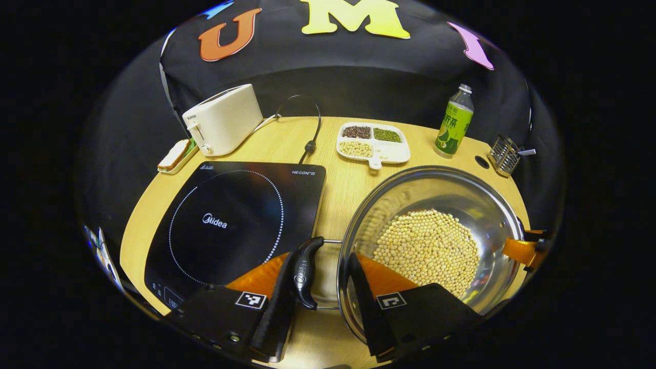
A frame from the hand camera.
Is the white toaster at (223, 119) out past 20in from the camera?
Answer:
no
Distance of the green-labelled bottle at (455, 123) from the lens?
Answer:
8.8in
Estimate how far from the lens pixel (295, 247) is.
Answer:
6.2in
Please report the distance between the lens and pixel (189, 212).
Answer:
7.2in
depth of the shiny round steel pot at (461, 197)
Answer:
7.0in
